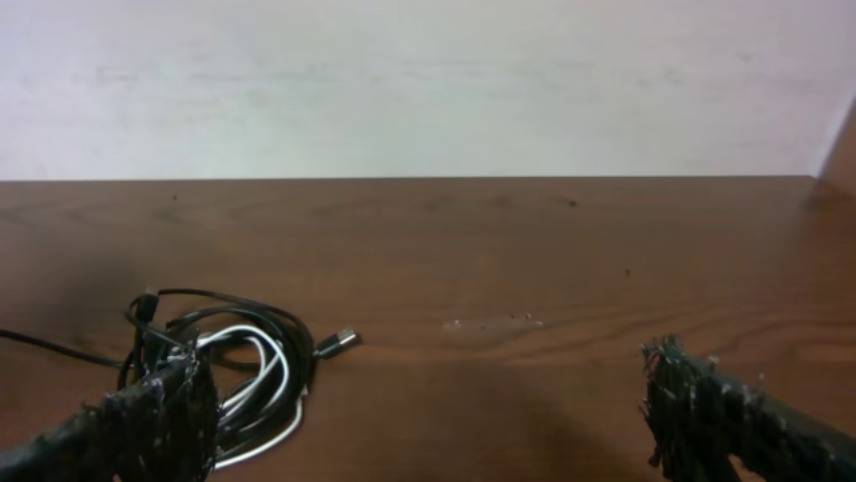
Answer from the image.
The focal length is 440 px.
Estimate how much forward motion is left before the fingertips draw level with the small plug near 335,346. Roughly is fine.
19 centimetres

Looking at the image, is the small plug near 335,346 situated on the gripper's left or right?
Left

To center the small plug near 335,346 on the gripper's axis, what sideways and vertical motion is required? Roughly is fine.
7 centimetres to the left, 14 centimetres down

